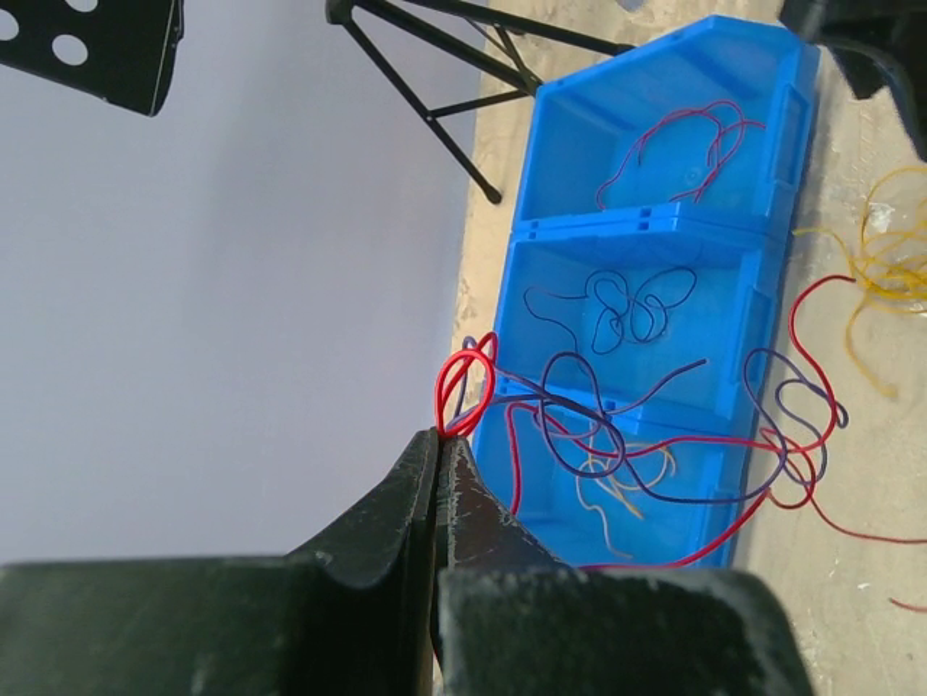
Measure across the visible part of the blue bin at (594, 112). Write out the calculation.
True span ~ 24.9 cm
Edges: (534, 121), (810, 131)
Span in pixels = sqrt((810 - 534)**2 + (131 - 121)**2) = 276 px
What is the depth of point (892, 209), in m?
0.395
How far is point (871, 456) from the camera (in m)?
0.385
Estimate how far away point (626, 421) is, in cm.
42.2
